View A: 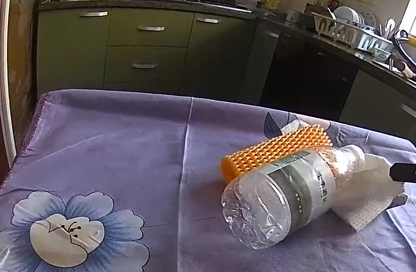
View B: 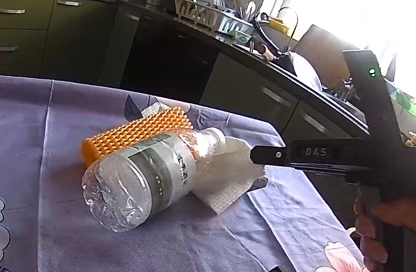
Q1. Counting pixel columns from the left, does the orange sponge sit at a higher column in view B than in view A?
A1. no

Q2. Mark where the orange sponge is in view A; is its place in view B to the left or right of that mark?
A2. left

